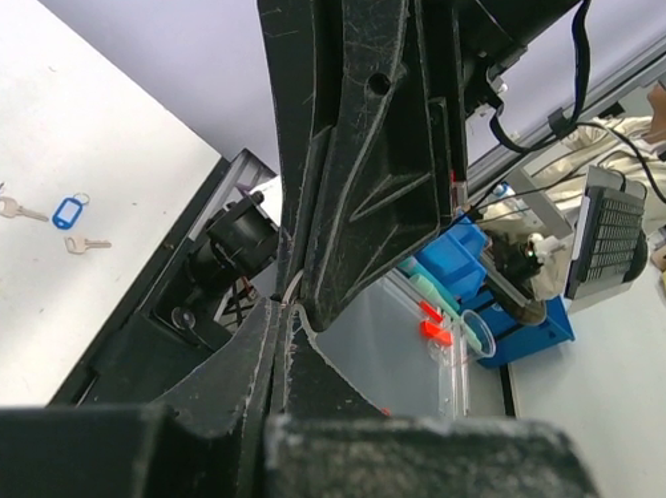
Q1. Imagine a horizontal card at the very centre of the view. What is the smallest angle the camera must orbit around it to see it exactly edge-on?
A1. 31 degrees

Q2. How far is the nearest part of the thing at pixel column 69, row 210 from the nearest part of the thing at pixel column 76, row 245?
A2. 0.009 meters

